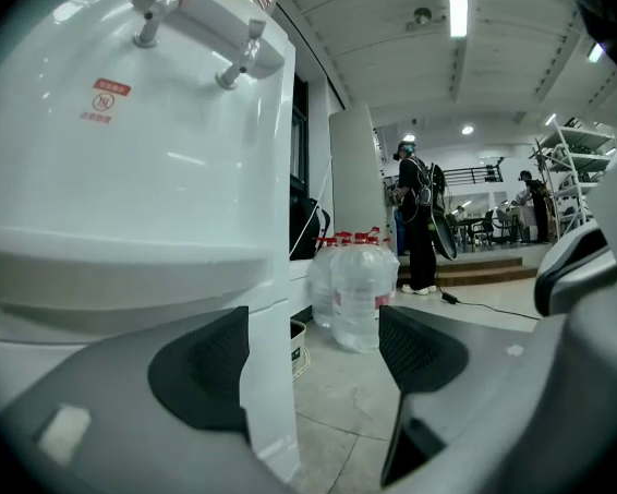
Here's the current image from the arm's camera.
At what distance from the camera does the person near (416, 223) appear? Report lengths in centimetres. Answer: 132.3 centimetres
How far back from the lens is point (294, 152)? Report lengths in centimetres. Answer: 143.2 centimetres
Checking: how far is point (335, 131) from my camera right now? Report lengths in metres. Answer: 1.335 metres
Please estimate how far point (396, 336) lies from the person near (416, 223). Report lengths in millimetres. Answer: 1586 millimetres
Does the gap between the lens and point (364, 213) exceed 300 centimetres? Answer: Nope
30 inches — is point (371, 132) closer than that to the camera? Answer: Nope
